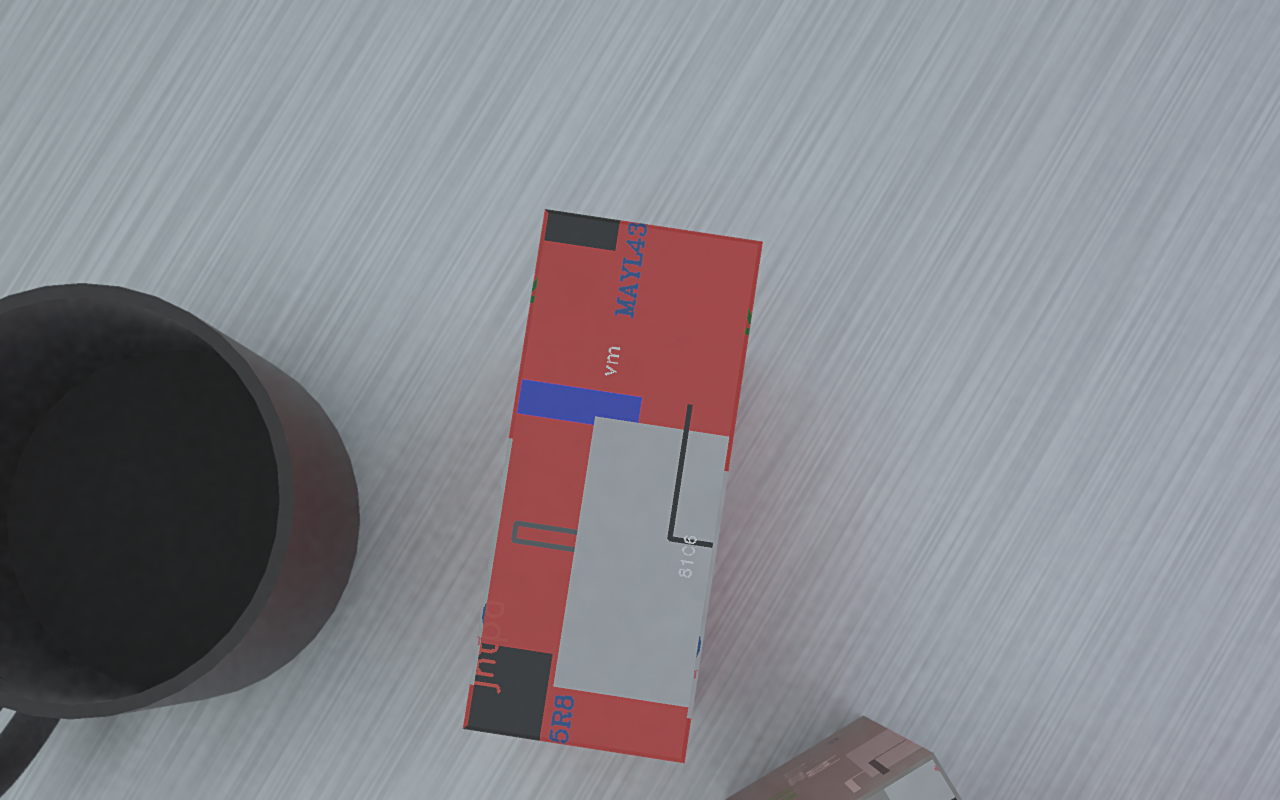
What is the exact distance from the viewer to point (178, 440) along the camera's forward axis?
60.5 cm

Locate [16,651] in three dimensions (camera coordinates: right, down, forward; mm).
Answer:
(-141, 57, 558)

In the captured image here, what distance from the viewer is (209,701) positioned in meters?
0.60

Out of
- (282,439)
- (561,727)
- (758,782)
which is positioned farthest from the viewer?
(758,782)

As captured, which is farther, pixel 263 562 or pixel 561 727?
pixel 263 562

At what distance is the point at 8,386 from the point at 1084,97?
0.883ft

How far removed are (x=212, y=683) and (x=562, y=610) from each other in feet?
0.43

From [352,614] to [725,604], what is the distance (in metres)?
0.09

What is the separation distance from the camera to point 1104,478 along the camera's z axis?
1.984 feet

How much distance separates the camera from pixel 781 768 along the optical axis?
590 mm

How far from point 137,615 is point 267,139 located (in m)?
0.12

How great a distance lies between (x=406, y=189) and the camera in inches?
24.16

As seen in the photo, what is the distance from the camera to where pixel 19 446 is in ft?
1.97

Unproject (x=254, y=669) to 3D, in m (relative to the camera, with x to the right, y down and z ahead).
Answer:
(-0.088, 0.061, 0.561)

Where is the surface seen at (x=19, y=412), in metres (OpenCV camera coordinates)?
(-0.147, 0.003, 0.585)

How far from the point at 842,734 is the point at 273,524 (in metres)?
0.15

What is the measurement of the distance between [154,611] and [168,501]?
0.03 metres

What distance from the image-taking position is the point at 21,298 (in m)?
0.51

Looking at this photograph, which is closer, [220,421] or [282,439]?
[282,439]

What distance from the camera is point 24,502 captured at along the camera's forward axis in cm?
60.4

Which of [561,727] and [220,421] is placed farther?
[220,421]

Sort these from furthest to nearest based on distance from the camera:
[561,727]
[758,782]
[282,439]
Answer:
[758,782] → [282,439] → [561,727]

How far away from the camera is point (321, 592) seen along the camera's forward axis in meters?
0.57
